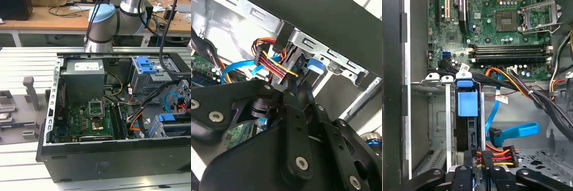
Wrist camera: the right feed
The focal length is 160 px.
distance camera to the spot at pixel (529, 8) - 31.6 cm
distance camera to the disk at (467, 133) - 17.3 cm
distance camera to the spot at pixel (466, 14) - 25.5 cm
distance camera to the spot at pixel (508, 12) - 31.8 cm
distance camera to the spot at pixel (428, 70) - 28.7 cm
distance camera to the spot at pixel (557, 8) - 29.9 cm
